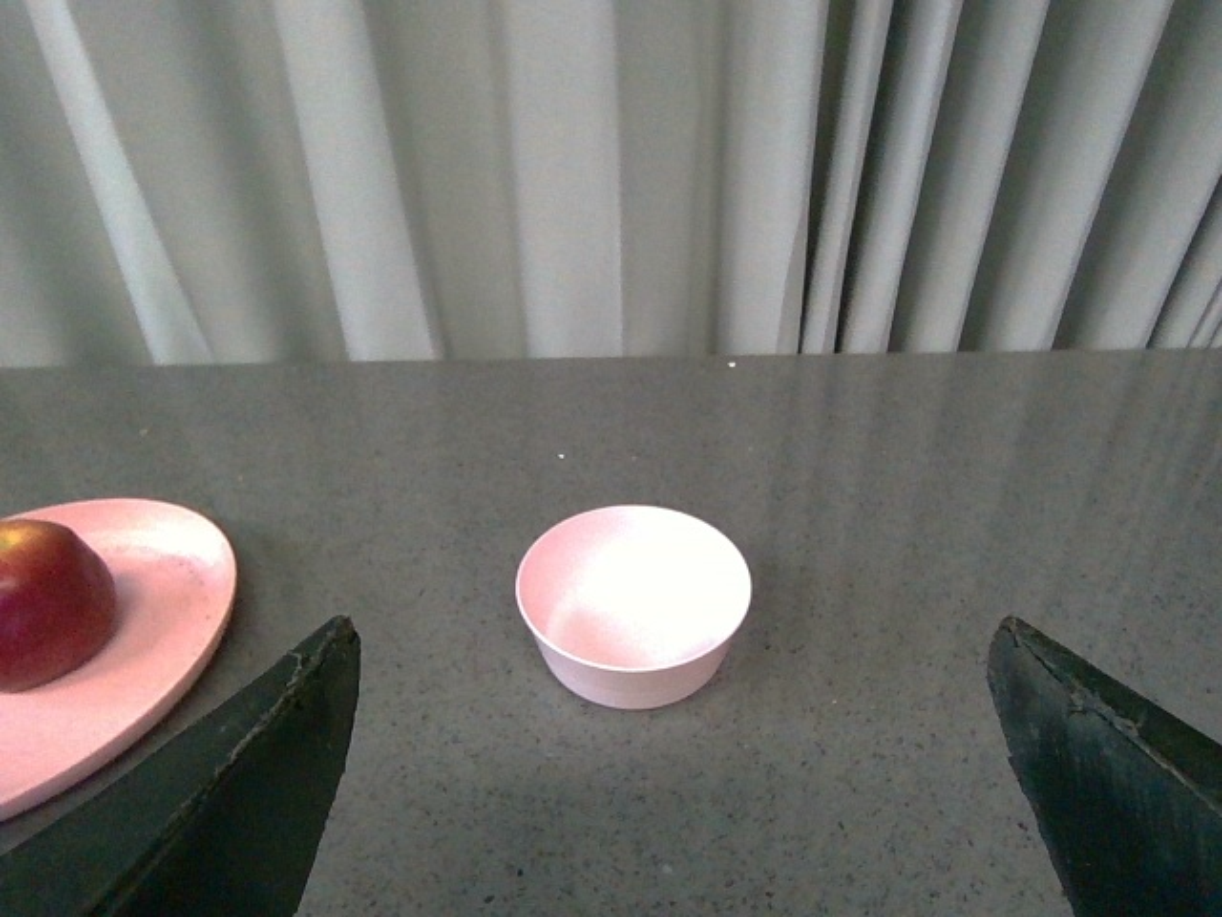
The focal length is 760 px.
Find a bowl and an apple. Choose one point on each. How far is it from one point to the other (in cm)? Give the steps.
Bowl: at (634, 602), depth ≈ 44.4 cm
Apple: at (48, 602), depth ≈ 37.6 cm
Difference across the image ≈ 29.5 cm
Depth difference = 44.4 − 37.6 = 6.8 cm
Total distance = √(difference across the image² + depth difference²) = √(29.5² + 6.8²) = 30.3 cm
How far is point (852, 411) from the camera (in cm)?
64.7
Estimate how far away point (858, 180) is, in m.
0.621
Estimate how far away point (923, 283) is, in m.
0.689
